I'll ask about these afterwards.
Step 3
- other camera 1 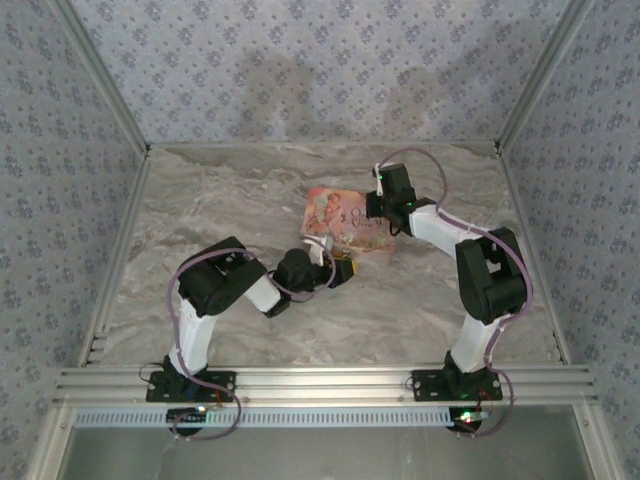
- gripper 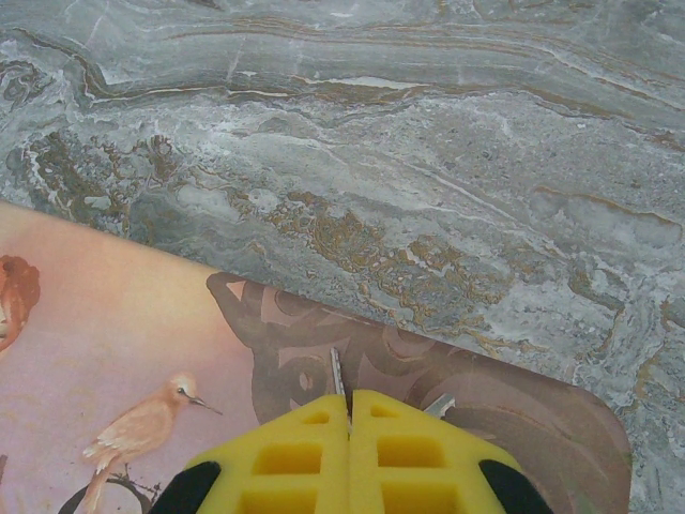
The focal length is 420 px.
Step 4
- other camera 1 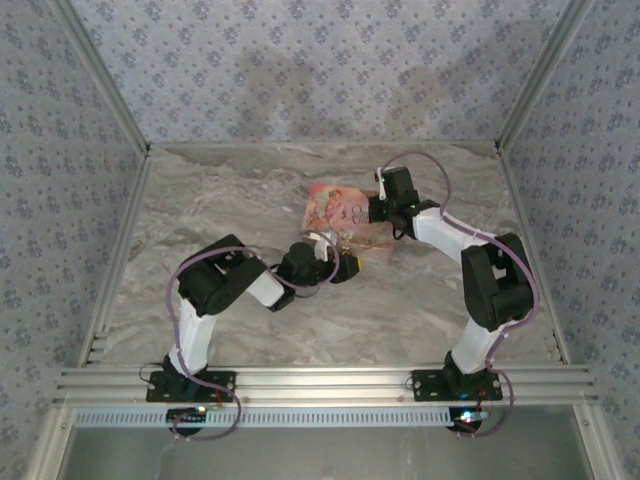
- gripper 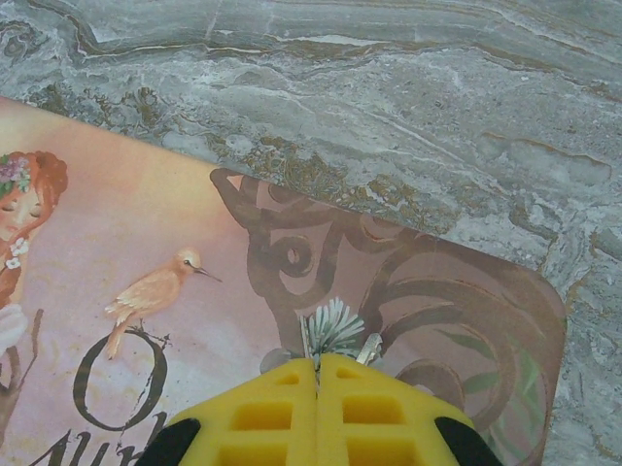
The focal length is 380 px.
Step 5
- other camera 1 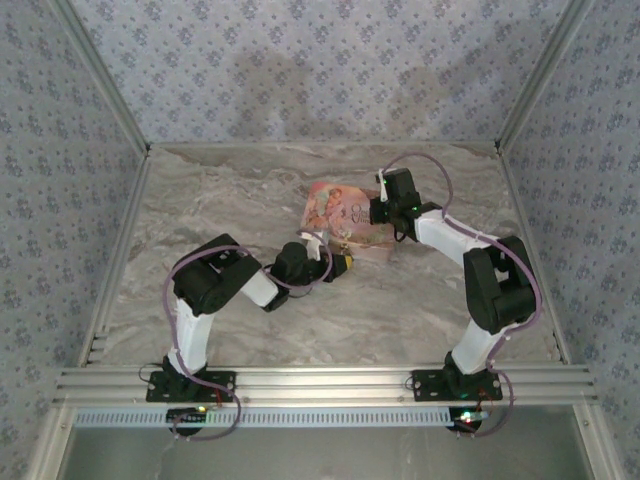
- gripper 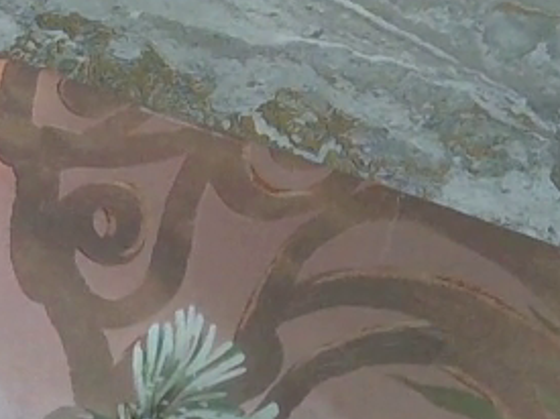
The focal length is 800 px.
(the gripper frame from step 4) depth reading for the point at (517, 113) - 21.5 cm
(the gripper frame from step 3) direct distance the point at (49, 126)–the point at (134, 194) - 8.0 cm
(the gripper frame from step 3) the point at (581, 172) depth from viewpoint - 21.1 cm
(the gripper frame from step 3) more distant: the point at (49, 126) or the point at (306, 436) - The point at (49, 126)
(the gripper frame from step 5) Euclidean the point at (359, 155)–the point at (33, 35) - 9.6 cm
